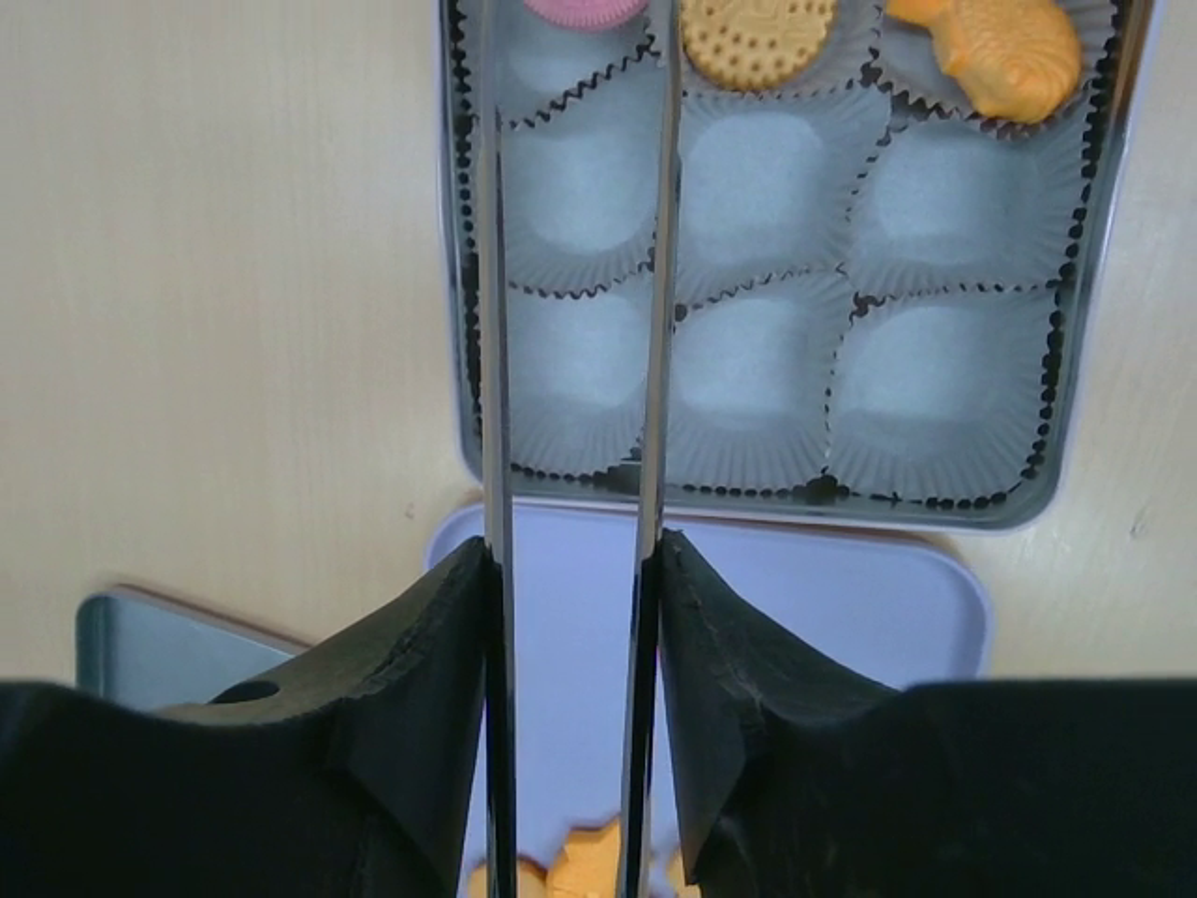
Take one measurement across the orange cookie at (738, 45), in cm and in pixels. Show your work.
True span ~ 3.9 cm
Edge pixels: (685, 45), (823, 45)
Span in pixels = 823 - 685 = 138 px
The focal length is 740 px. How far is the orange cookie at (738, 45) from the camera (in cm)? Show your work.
Depth = focal length * true span / span in pixels = 740 * 3.9 / 138 = 20.9 cm
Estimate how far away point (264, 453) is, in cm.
31.5
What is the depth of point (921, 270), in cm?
22.2
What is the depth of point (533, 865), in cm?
35.7
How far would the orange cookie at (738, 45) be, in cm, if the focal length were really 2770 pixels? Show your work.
Depth = focal length * true span / span in pixels = 2770 * 3.9 / 138 = 78.3 cm
